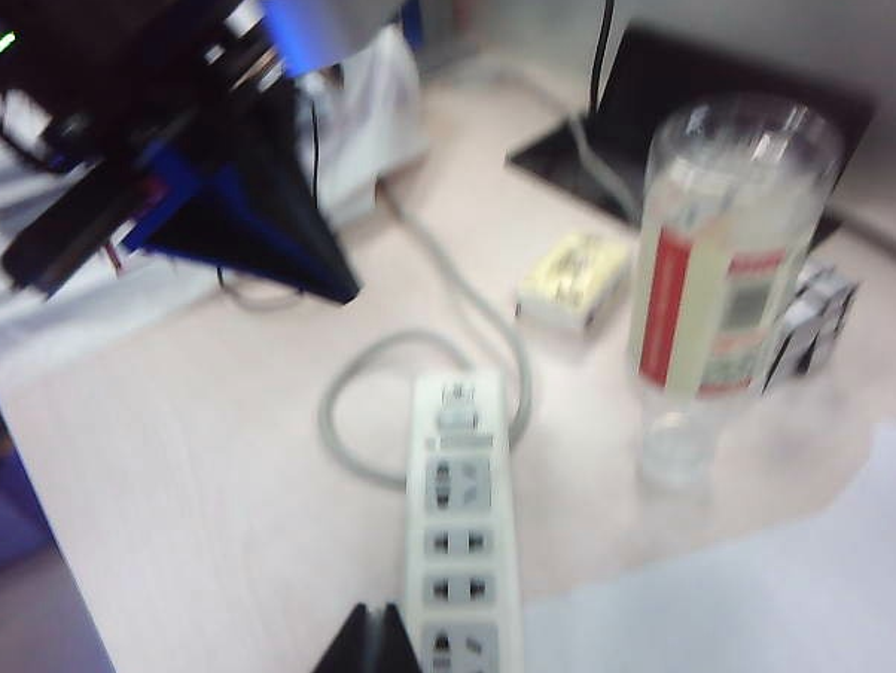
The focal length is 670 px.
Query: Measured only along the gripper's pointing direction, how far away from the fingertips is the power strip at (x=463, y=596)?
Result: 0.149 meters from the fingertips.
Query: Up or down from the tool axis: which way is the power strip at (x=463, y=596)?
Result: It's down.
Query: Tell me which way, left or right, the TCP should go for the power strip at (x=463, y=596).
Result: Right!
